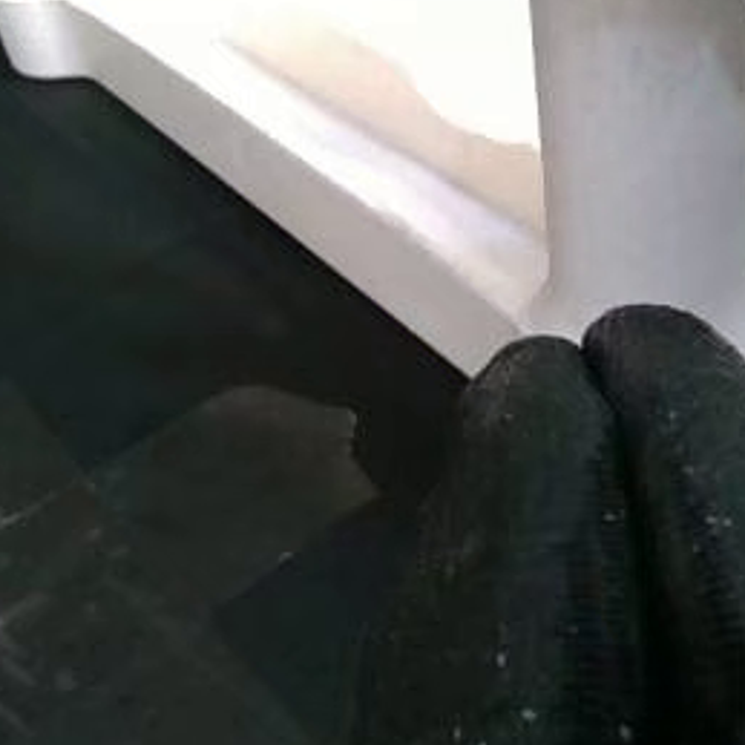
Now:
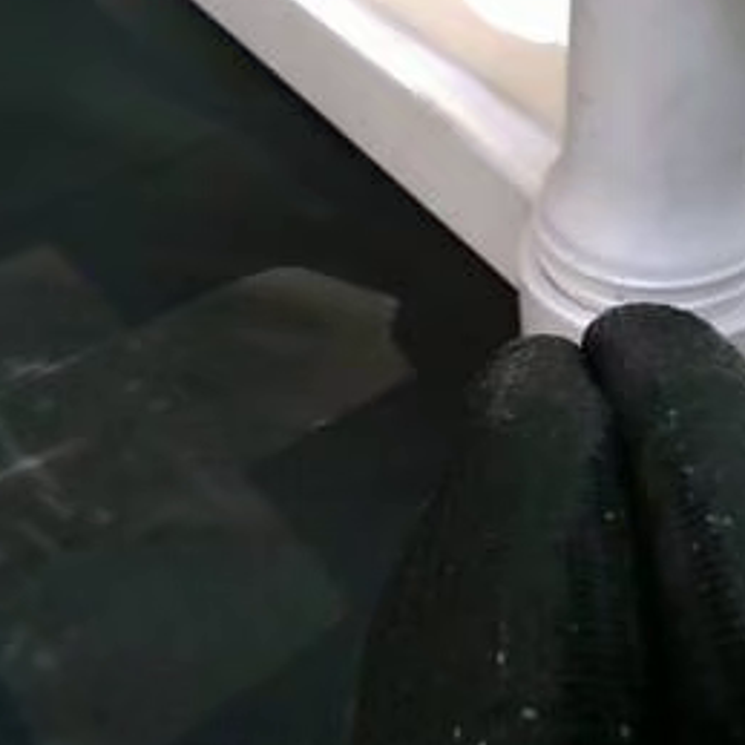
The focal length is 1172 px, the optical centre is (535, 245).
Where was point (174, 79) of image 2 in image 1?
[123, 193]
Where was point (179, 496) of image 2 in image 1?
[145, 651]
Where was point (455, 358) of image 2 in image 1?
[419, 475]
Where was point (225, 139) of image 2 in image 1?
[178, 254]
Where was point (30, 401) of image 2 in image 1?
out of view
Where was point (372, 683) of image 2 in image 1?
on the gripper
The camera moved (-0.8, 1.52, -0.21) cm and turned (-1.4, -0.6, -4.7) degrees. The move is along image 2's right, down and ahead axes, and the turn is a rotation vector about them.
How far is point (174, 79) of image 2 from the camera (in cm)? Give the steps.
Same point in image 1: (123, 193)
Lens distortion: small
Without the rotation = (123, 193) rotated by (1.4, 0.6, 4.7) degrees = (143, 131)
Parallax in y = 131 - 79 = 52 px
Pixels from centre = 131 - 245 = -114 px
Depth = (focal length × move down - pixels from centre × move ahead) / parallax = (1172 × 1.52 - (-114) × (-0.21)) / 52 = (1781.44 - 23.94) / 52 = 1757.5 / 52 = 33.8 cm
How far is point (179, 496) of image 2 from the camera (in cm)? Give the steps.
Same point in image 1: (145, 651)
Lens distortion: small
Without the rotation = (145, 651) rotated by (1.4, 0.6, 4.7) degrees = (131, 586)
Parallax in y = 586 - 496 = 90 px
Pixels from centre = 586 - 245 = 341 px
Depth = (focal length × move down - pixels from centre × move ahead) / parallax = (1172 × 1.52 - 341 × (-0.21)) / 90 = (1781.44 - (-71.61)) / 90 = 1853.05 / 90 = 20.6 cm
